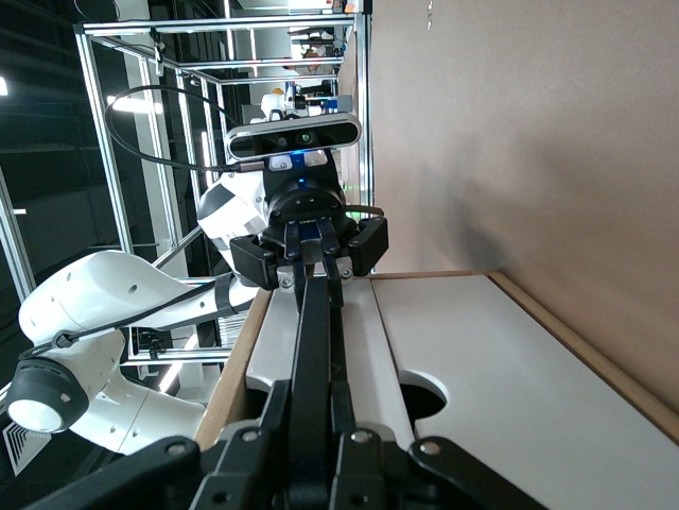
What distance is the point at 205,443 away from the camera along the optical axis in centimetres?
15.9

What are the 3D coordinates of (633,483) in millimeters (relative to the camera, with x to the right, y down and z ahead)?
(99, 77, 138)

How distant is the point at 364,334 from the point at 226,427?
95mm

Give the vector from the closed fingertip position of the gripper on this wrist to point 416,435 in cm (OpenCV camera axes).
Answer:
(4.1, 1.2, 0.1)

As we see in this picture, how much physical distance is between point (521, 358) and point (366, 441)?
0.133 metres

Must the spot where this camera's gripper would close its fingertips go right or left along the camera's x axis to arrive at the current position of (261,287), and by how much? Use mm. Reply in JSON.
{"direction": "left", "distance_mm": 47}

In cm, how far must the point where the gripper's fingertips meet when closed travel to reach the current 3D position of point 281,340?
7.7

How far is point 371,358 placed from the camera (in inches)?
8.34

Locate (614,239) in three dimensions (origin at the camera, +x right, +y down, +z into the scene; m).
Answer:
(0.140, -0.009, 0.209)

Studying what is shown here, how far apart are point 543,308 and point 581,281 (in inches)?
1.72

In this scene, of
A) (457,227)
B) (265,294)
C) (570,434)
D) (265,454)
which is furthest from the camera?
(457,227)

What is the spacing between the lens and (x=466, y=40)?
0.408m

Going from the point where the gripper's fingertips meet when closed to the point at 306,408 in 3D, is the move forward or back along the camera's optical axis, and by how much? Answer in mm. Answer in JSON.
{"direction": "back", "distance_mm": 27}

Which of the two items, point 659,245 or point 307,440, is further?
point 659,245

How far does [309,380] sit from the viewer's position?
0.494 feet

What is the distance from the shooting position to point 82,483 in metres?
0.098

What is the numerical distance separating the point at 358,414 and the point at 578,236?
0.552ft

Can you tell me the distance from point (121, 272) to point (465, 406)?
47.0cm

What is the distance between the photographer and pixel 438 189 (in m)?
0.536

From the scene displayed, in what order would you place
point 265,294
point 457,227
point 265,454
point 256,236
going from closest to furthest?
point 265,454 → point 265,294 → point 256,236 → point 457,227

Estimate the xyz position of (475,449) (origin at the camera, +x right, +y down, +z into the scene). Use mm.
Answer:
(51, 73, 154)

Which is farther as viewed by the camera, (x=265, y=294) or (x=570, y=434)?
(x=265, y=294)

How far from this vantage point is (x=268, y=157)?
0.325m

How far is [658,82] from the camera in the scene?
6.98 inches

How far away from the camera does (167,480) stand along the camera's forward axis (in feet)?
0.332

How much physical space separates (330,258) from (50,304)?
0.418m

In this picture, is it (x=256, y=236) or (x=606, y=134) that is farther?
(x=256, y=236)
